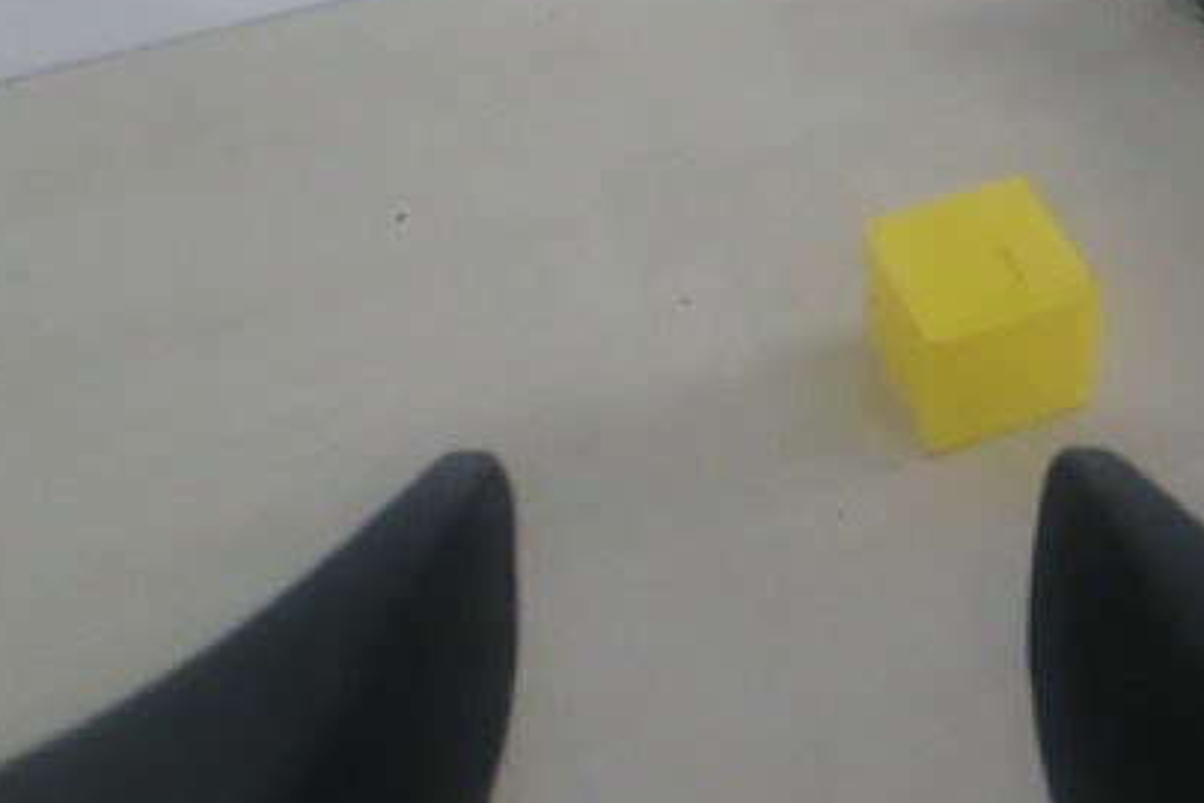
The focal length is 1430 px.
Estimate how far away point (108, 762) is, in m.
0.08
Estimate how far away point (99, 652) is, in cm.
46.8
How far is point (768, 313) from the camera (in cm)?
55.0
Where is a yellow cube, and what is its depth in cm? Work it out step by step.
Pixel: (985, 304)
Opposite edges: (947, 197), (1020, 423)
Span in pixels = √((1020 - 947)² + (423 - 197)²) = 237 px
Physical span ≈ 8.2 cm
Depth = focal length · physical span / span in pixels = 1430 · 8.2 / 237 = 49.5 cm
